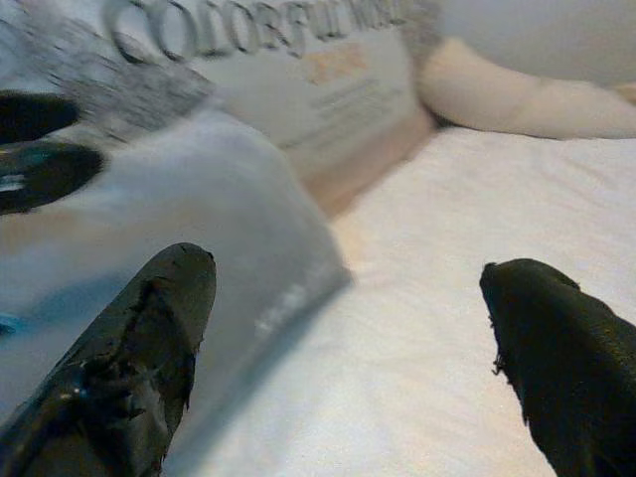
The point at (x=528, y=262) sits 9.1 cm from the camera.
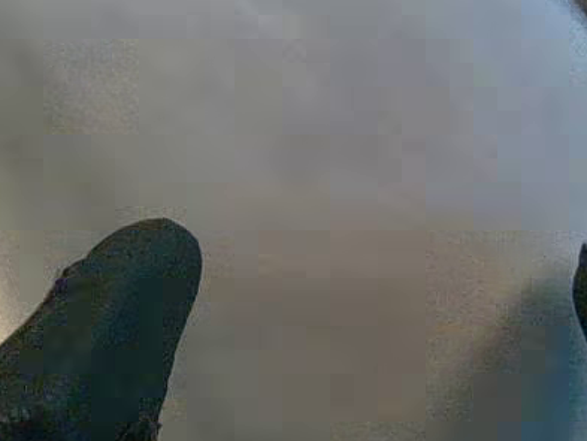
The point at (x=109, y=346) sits 7.0 cm from the camera.
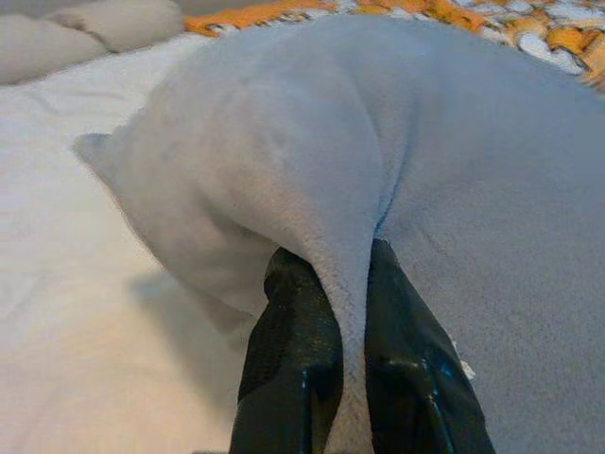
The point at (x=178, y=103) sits 15.2 cm from the camera.
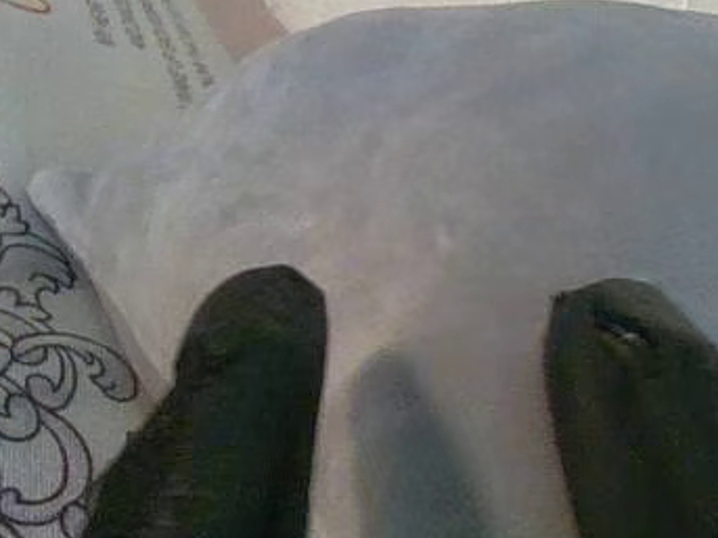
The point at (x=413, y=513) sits 11.4 cm from the camera.
